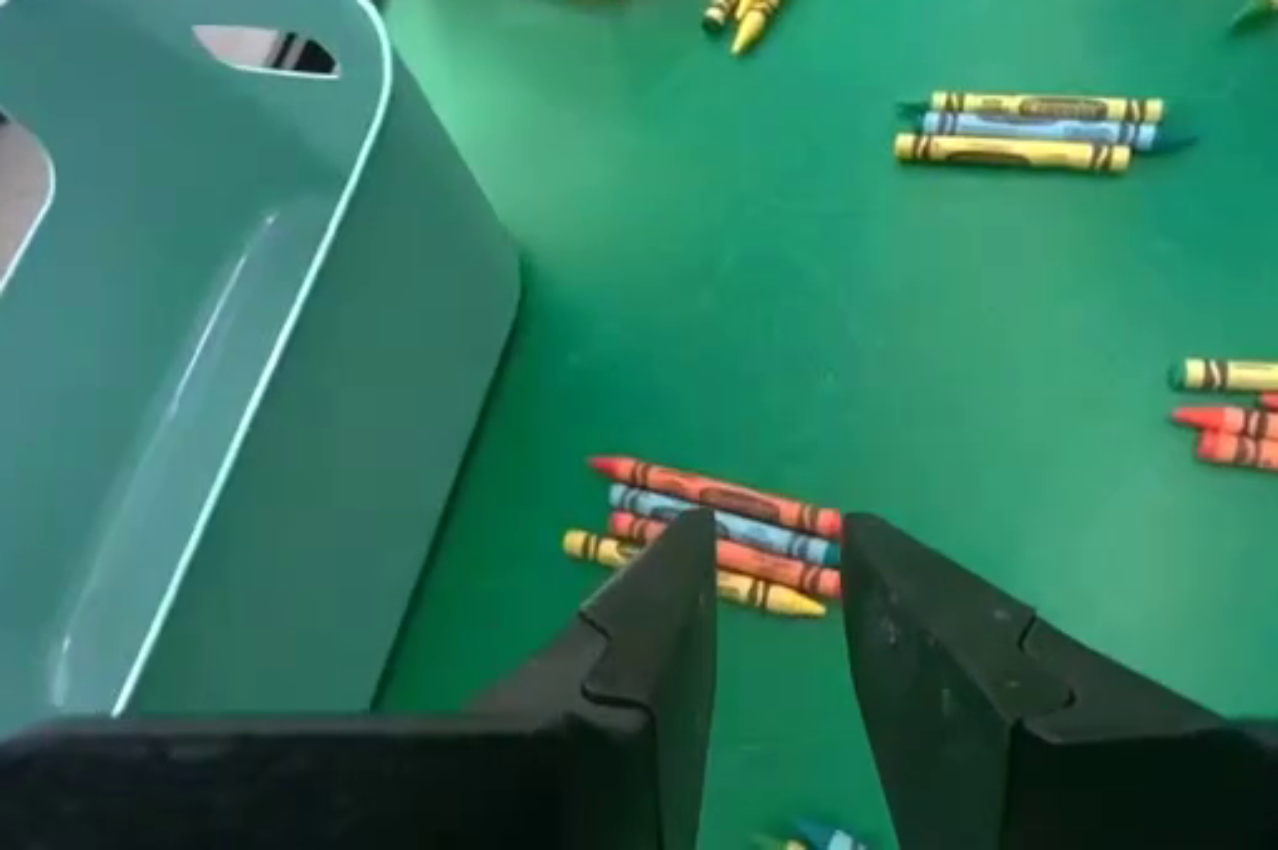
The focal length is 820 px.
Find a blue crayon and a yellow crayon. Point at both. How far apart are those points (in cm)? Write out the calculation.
Blue crayon: at (645, 501), depth ≈ 28.1 cm
Yellow crayon: at (959, 149), depth ≈ 29.2 cm
Difference in the image plane ≈ 16.8 cm
Depth difference = 29.2 − 28.1 = 1.1 cm
Total distance = √(difference in the image plane² + depth difference²) = √(16.8² + 1.1²) = 16.8 cm
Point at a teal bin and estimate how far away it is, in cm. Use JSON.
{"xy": [177, 471], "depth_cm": 34.0}
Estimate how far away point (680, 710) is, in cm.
6.9
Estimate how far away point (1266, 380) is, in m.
0.243
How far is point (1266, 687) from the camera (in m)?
0.225
